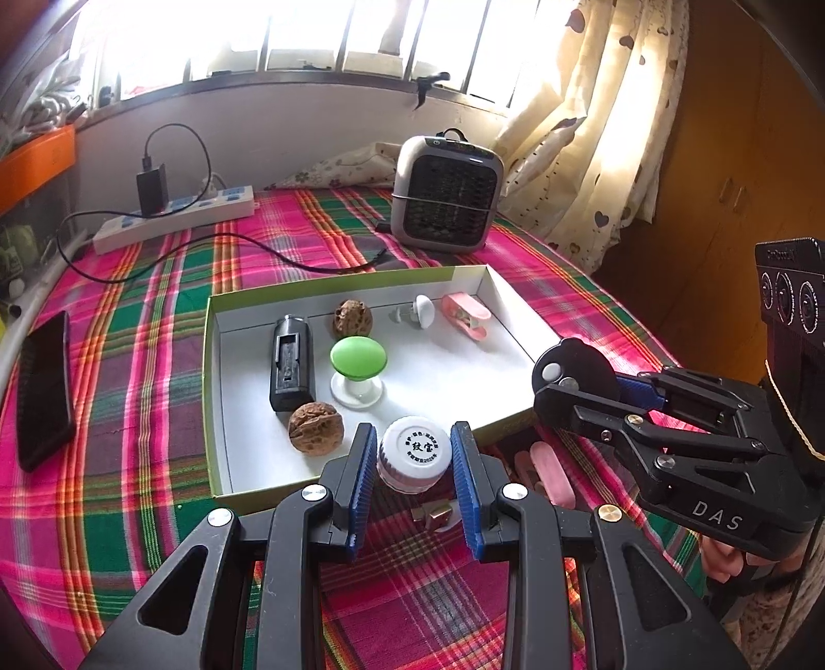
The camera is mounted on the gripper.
[request] Width across the white-capped jar located at [413, 450], please. Answer in a sentence.
[reply] It's about 2.6cm across.
[request] Along the viewing direction, how far away is the white-capped jar located at [413, 450]? Answer in a sentence.
[reply] That's 11.0cm.
